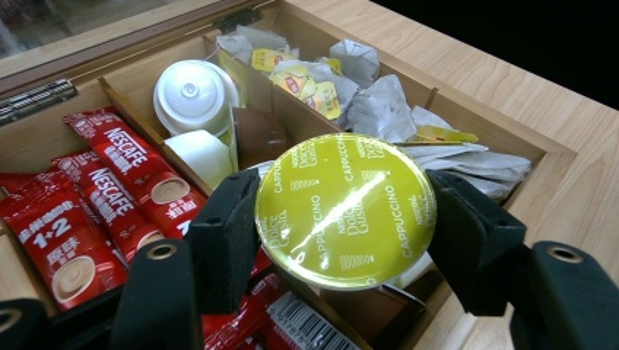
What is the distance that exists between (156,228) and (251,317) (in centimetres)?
5.2

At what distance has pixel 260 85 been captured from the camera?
19.4 centimetres

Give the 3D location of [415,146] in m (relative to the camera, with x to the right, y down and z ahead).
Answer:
(0.055, -0.015, 0.164)

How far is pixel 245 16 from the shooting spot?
0.755 ft

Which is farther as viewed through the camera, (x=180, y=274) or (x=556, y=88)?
(x=556, y=88)

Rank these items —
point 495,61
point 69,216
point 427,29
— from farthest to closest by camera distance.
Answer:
point 427,29 → point 495,61 → point 69,216

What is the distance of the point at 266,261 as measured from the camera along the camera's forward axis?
12.0cm

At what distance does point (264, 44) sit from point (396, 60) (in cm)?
9.7

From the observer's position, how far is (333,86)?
207 millimetres

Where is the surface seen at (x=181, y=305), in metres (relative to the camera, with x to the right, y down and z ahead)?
(-0.021, 0.021, 0.052)

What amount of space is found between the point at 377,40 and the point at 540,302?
1.178 feet

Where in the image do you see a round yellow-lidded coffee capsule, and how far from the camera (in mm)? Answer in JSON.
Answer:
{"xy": [346, 207], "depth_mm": 79}

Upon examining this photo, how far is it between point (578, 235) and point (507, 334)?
0.100m

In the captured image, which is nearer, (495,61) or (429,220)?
(429,220)

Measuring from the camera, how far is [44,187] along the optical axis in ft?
0.437

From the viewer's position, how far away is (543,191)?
147 mm

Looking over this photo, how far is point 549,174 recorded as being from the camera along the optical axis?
0.503 feet

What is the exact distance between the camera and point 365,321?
0.132 m
